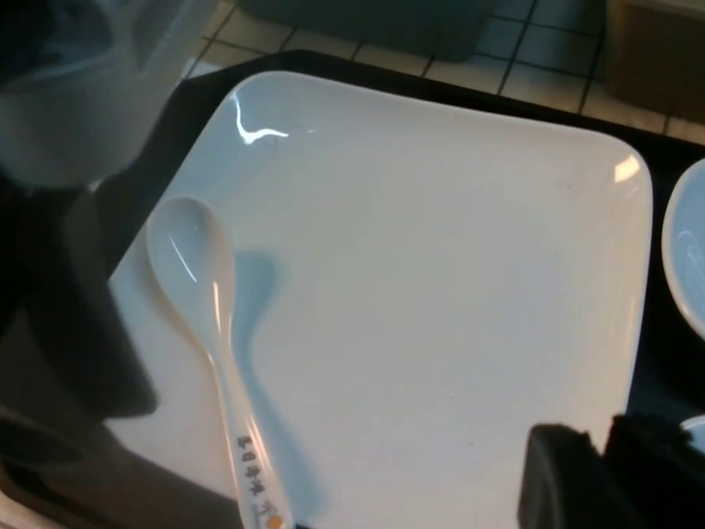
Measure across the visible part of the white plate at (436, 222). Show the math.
Physical size: about 19.3 cm
Edges: (237, 292), (631, 370)
Apparent size = sqrt((631 - 237)^2 + (370 - 292)^2) = 402 px
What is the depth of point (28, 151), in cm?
9.8
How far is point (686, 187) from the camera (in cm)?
35.0
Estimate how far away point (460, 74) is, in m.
0.448
